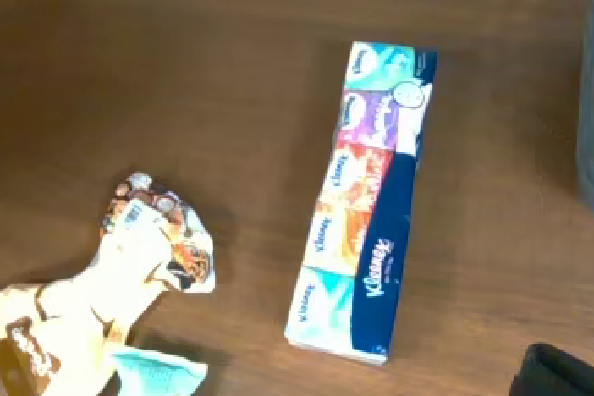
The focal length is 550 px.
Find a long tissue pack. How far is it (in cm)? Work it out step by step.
Pixel: (342, 312)
Edges: (320, 192), (410, 208)
Span in pixels = √((410 − 320)² + (208 − 192)²) = 91 px
Physical span ≈ 7.0 cm
Distance from the camera = focal length × physical span ÷ span in pixels = 550 × 7.0 ÷ 91 = 42.3 cm
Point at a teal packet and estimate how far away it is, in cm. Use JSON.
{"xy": [163, 378], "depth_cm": 42.9}
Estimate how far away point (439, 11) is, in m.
0.56
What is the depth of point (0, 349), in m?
0.46
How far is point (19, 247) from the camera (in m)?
0.54
